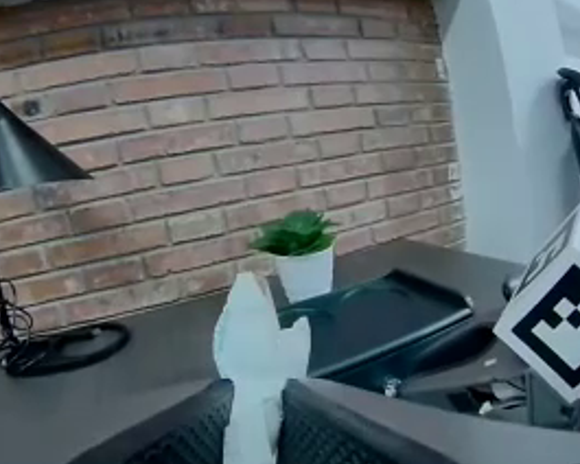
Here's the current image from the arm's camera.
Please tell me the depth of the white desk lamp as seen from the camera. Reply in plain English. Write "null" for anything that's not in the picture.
null
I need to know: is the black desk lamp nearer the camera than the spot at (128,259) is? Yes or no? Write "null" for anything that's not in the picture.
Yes
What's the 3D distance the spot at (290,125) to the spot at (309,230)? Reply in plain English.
Roughly 29.0 cm in a straight line.
